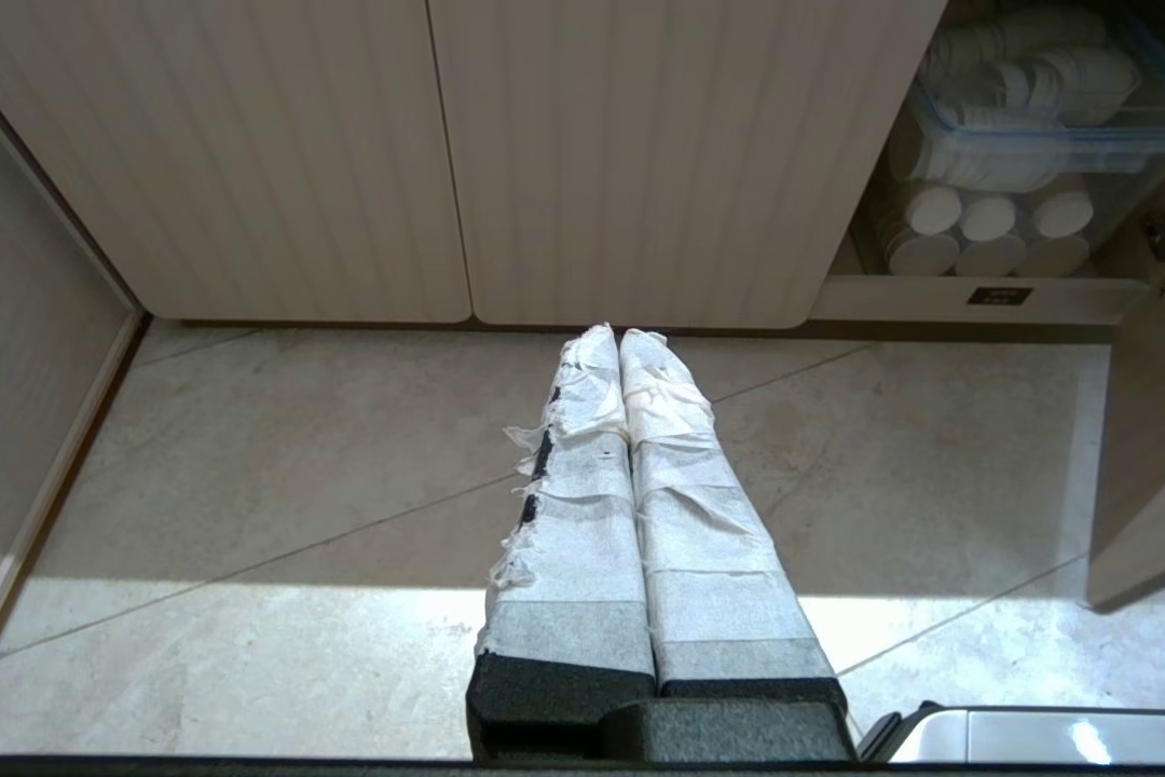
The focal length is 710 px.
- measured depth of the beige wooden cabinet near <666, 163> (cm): 71.0
